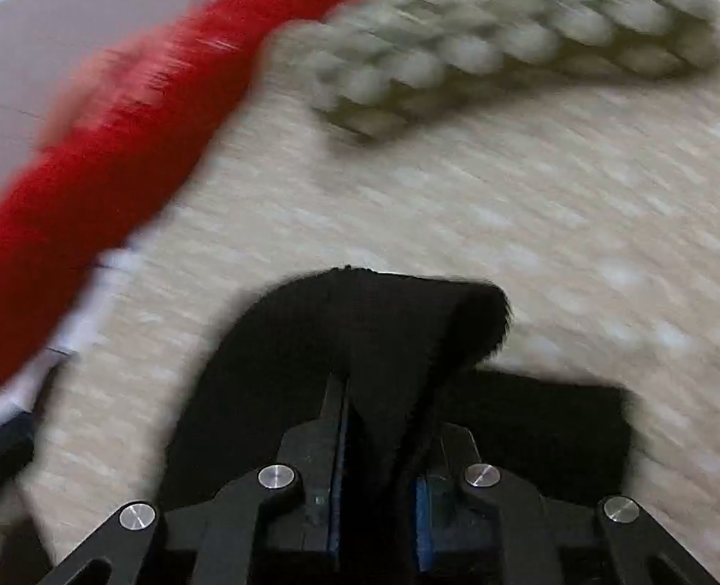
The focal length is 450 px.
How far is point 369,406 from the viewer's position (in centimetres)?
9.9

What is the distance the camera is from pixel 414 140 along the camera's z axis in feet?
1.27

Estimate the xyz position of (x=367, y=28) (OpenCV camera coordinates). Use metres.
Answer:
(0.006, -0.238, 0.360)

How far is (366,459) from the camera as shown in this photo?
9.2 cm

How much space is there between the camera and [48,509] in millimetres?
282

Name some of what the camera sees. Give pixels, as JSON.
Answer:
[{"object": "black pants", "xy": [384, 331]}]

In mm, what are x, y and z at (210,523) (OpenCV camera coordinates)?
(-25, 39, 66)

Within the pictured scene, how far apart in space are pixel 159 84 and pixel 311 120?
0.724ft

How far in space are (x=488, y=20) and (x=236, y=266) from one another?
0.30m

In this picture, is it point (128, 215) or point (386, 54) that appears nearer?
point (386, 54)

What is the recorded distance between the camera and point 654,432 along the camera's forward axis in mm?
153

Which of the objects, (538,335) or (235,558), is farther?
(538,335)

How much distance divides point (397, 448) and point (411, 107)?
361 millimetres

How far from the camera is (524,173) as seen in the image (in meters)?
0.30

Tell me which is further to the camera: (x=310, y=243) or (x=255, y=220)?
(x=255, y=220)

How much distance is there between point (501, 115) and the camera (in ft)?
1.16

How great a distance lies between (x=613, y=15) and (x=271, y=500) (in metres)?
0.37

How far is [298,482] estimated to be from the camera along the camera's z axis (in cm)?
7.7
